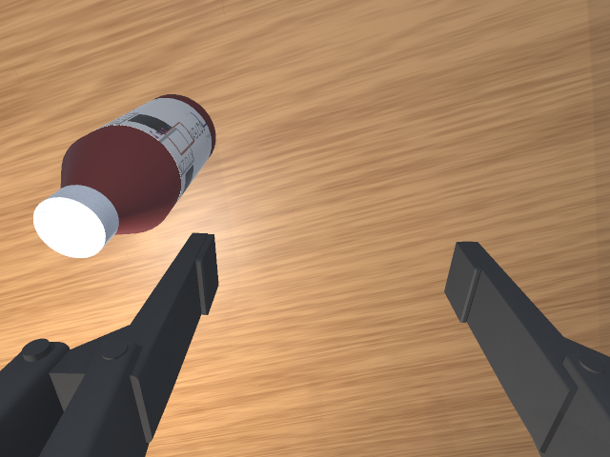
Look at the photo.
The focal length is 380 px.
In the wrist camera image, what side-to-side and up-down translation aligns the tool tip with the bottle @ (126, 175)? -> 95 millimeters to the left and 9 millimeters up should do it.
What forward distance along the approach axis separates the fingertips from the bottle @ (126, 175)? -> 64 millimeters along the approach axis.
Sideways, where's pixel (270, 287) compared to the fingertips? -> Estimate: 45 millimeters to the left.
